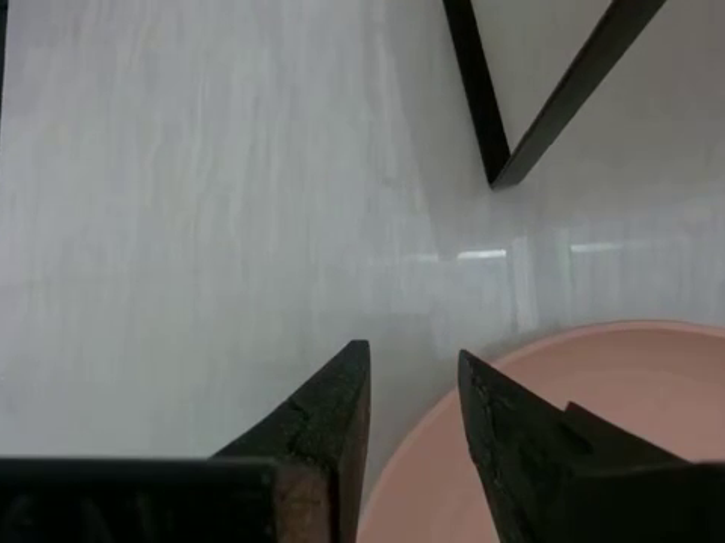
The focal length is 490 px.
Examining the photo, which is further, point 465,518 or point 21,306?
point 21,306

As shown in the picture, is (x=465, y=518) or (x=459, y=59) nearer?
(x=465, y=518)

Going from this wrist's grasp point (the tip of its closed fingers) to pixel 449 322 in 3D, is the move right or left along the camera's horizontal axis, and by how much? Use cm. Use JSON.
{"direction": "right", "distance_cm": 2.2}

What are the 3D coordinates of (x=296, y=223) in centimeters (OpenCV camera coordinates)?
(-2.6, -1.9, 19.4)

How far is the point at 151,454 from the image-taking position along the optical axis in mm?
184

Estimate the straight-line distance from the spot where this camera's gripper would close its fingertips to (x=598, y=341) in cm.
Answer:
9.5

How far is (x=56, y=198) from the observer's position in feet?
0.665

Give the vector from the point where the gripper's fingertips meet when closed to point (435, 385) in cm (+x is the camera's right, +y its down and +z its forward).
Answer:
(1.7, 2.3, 7.2)

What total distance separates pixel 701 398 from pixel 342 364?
14.6 cm

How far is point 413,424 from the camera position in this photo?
17.9cm

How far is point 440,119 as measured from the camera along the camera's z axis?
0.196m

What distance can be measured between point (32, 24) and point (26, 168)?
6.8 cm

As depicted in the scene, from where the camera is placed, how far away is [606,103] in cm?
19.2

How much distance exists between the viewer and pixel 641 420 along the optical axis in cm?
17.1

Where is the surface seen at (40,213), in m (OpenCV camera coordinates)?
(-0.135, -0.024, 0.202)

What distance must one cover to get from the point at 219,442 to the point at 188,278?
2.55 inches

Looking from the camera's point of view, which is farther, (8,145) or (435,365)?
(8,145)

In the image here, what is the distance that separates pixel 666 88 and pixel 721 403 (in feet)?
0.394

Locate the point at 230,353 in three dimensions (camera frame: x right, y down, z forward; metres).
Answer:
(-0.051, 0.032, 0.188)

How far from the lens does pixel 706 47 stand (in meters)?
0.192

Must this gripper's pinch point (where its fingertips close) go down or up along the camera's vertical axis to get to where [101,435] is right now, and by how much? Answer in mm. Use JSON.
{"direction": "down", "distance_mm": 44}

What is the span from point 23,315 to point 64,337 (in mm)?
20

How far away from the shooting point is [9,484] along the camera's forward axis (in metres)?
0.036

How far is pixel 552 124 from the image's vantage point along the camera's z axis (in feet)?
0.445

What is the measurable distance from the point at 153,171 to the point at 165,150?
0.033ft
